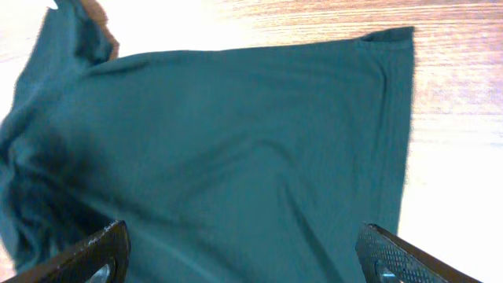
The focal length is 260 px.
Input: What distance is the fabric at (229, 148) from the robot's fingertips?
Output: Around 20.1cm
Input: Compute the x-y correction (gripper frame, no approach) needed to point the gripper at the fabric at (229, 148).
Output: Left 2.3cm; down 5.8cm
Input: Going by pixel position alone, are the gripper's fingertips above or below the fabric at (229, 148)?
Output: Below
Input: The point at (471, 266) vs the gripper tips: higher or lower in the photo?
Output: Lower
